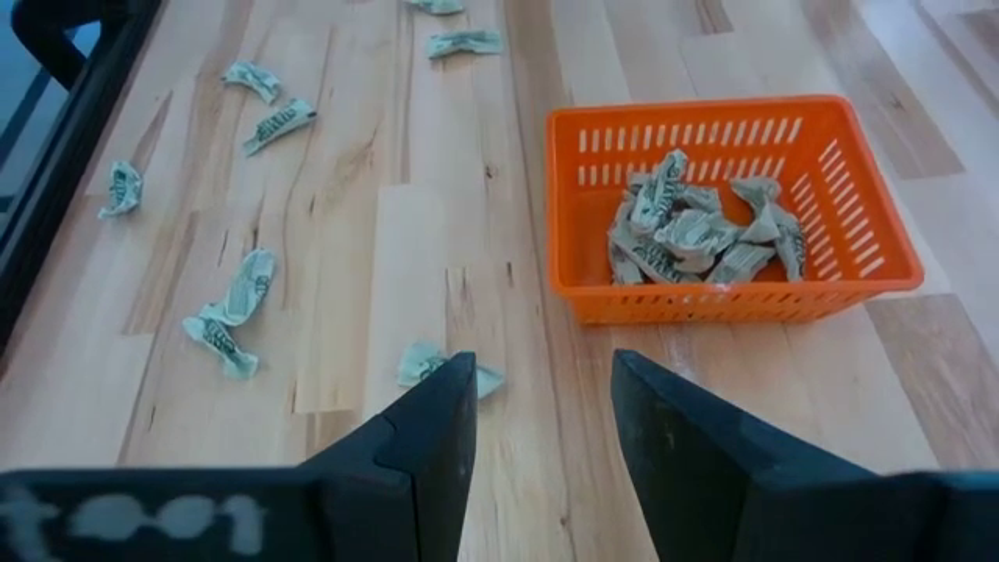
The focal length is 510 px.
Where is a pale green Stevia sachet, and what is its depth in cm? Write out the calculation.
Location: (297, 114)
Opposite edges: (243, 152), (309, 105)
Apparent span = √((309 − 243)² + (152 − 105)²) = 81 px
Actual span ≈ 5.8 cm
Depth = focal length × actual span / apparent span = 510 × 5.8 / 81 = 36.5 cm
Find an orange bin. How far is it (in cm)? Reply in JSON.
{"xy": [789, 139], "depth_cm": 27.3}
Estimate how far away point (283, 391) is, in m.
0.269
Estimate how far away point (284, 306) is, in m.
0.295
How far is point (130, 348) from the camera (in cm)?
29.2
